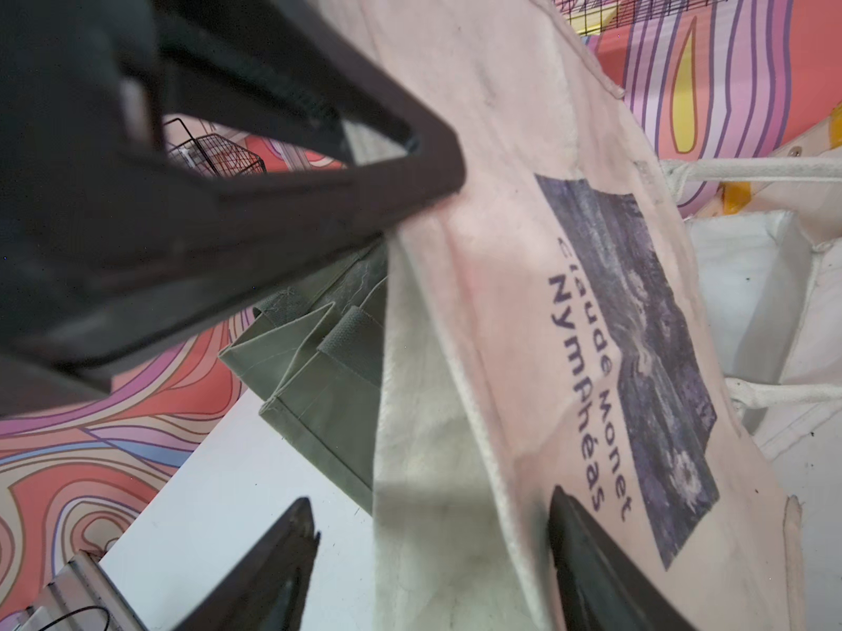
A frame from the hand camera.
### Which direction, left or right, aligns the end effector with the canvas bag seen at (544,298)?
right

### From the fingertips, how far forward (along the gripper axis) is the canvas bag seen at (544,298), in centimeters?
around 3.6 centimeters

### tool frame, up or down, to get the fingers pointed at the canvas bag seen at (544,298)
up

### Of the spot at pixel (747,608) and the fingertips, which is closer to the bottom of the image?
the spot at pixel (747,608)

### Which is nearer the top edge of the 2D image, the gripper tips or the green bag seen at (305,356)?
the green bag seen at (305,356)

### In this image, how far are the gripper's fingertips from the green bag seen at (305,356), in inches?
around 8.0 inches

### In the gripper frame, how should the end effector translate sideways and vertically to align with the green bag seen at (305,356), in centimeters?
left 10.3 centimeters and down 5.8 centimeters

